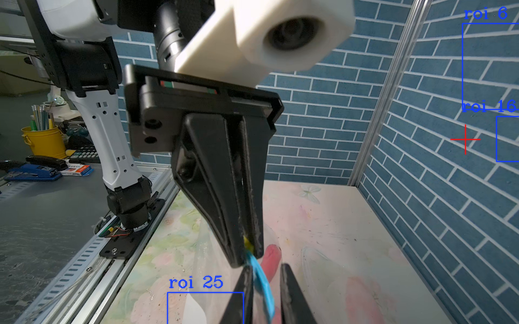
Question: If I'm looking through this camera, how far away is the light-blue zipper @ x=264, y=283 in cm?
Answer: 9 cm

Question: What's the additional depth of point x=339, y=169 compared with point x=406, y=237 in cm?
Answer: 25 cm

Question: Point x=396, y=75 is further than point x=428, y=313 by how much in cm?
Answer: 21 cm

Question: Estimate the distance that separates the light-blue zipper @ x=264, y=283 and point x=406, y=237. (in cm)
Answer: 65 cm

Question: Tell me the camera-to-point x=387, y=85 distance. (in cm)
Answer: 64 cm

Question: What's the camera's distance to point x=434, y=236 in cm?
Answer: 47 cm

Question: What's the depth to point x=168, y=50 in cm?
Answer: 12 cm

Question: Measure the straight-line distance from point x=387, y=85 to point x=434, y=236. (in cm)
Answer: 47 cm

